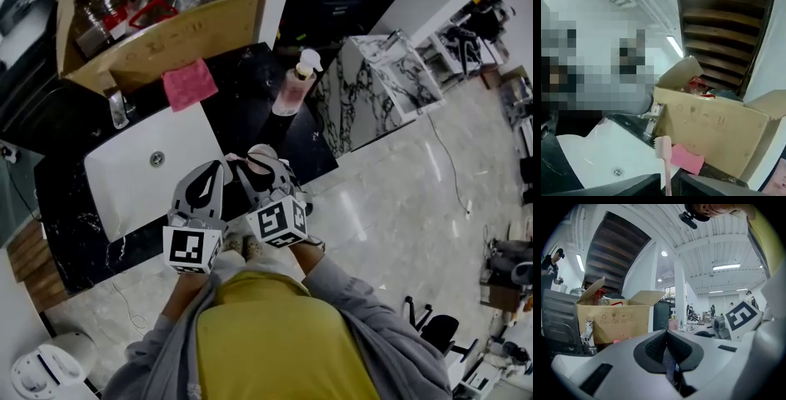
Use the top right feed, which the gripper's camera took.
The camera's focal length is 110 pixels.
<question>What is the depth value of the spot at pixel [675, 84] (centimeters)? Use a full sentence.</question>
<answer>The estimated depth of the spot at pixel [675, 84] from the camera is 77.4 cm.</answer>
<question>Determine the additional camera distance of the spot at pixel [608, 42] over the spot at pixel [766, 150]. Report lengths in centimeters. Use a full sentence.</question>
<answer>The front-to-back separation from the spot at pixel [766, 150] back to the spot at pixel [608, 42] is 174.2 cm.</answer>
<question>quick q: the spot at pixel [599, 93] farther from cam than the spot at pixel [693, 78]?</question>
<answer>Nope</answer>
<question>distance camera the spot at pixel [729, 100]
Report lengths in centimeters. Use a full sentence.</question>
<answer>The distance from the camera to the spot at pixel [729, 100] is 83.0 cm.</answer>
